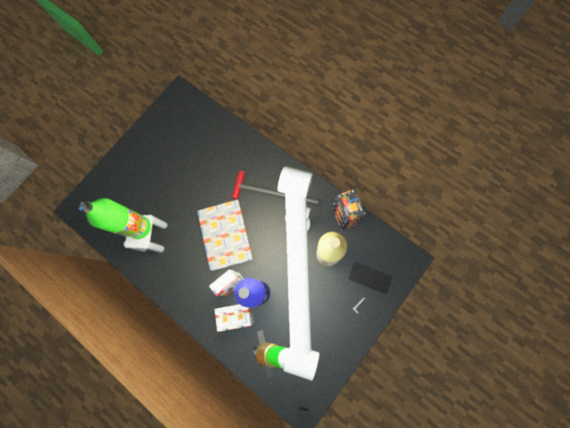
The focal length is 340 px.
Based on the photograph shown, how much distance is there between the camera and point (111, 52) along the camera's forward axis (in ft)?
7.504

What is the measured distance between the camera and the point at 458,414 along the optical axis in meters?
1.688

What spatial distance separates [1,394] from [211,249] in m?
1.599

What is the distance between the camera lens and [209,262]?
129.0 cm

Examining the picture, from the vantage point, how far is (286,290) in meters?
1.273

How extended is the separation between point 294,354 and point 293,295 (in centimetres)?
13.3

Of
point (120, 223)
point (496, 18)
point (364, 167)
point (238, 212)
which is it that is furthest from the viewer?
point (496, 18)

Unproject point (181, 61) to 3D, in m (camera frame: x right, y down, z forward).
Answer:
(-0.675, -0.990, 2.237)

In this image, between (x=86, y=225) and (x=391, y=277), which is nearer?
(x=391, y=277)

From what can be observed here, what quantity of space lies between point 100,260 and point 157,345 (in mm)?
764

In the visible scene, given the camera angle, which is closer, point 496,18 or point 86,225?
point 86,225

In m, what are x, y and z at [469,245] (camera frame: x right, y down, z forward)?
(1.002, 0.168, 1.863)

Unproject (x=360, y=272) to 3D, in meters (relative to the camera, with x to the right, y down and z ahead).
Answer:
(0.276, 0.216, 1.262)

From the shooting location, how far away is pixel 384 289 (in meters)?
1.243

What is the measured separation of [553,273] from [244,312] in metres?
1.666

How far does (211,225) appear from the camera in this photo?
1.321 metres

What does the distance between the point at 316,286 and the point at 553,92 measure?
1.923 m

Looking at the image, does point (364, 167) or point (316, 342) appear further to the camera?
point (364, 167)

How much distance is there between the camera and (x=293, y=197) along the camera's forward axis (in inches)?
31.90

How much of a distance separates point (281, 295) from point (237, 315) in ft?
0.586

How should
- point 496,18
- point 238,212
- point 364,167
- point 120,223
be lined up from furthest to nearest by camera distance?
point 496,18
point 364,167
point 238,212
point 120,223

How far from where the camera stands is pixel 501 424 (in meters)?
1.666

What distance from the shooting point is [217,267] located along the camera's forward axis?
128.3 cm
